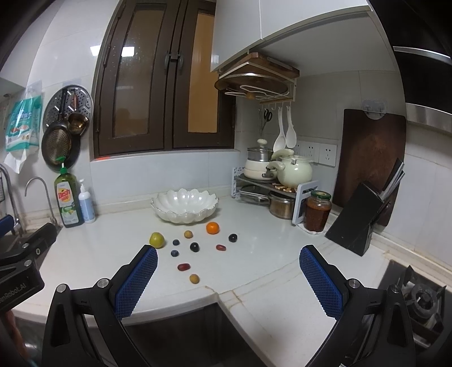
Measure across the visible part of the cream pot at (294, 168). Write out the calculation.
Actual size ≈ 12.8 cm
Opposite edges: (289, 155), (289, 187)
Size in pixels = 187 - 155 = 32 px
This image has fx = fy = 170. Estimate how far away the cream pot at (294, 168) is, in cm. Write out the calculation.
Depth = focal length · actual size / size in pixels = 170 · 12.8 / 32 = 68.0 cm
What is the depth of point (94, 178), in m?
0.612
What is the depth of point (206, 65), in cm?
76.8
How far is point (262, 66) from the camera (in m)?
0.517
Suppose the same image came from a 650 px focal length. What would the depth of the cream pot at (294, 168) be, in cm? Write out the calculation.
Depth = focal length · actual size / size in pixels = 650 · 12.8 / 32 = 260.0 cm
